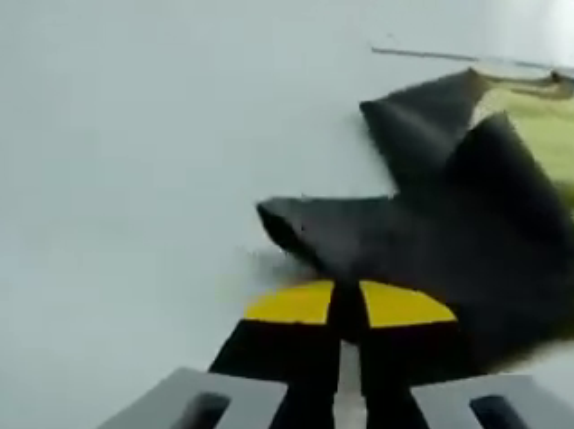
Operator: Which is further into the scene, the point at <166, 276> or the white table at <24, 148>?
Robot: white table at <24, 148>
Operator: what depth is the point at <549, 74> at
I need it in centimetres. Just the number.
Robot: 34.0
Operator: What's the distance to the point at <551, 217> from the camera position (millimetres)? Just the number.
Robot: 166
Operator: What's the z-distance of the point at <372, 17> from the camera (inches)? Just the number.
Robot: 17.5
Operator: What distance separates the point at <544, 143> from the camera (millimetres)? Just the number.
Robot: 246
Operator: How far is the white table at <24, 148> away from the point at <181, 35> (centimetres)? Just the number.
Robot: 23.0
